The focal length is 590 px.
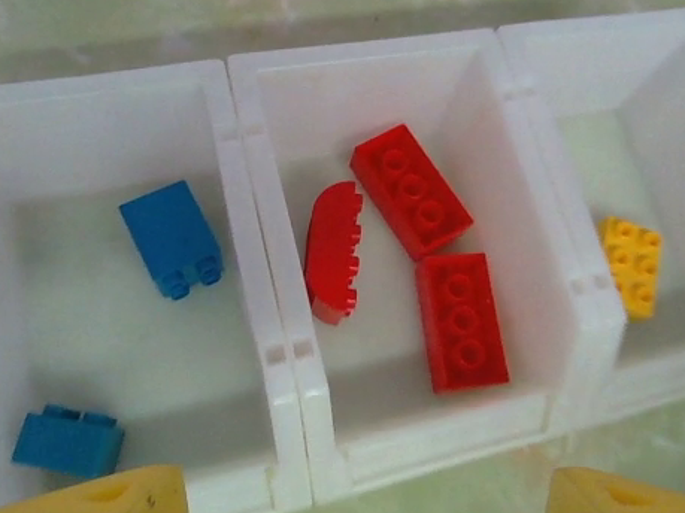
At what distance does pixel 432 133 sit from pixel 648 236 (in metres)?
0.126

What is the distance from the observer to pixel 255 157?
0.754ft

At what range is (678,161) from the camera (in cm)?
31.4

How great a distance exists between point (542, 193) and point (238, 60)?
0.136m

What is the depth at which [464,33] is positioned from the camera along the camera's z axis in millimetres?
263

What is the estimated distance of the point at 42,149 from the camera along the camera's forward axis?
25.4 cm

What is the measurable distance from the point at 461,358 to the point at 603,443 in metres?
0.092

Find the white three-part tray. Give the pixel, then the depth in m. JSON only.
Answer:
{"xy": [263, 351], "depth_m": 0.206}

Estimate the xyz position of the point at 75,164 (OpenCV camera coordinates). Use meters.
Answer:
(-0.121, -0.042, 0.270)

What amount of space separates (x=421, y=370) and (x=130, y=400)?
0.450 ft

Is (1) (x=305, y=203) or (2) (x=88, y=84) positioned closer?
(2) (x=88, y=84)

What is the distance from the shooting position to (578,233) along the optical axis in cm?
23.7

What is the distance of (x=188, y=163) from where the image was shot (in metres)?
0.289

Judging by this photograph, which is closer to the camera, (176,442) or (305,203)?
(176,442)

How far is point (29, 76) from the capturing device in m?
0.316

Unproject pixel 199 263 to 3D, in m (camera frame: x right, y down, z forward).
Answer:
(-0.063, 0.003, 0.261)

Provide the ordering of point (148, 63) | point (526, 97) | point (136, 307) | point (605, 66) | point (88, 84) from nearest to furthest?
point (88, 84), point (526, 97), point (136, 307), point (605, 66), point (148, 63)

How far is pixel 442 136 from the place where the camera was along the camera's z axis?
1.029 feet
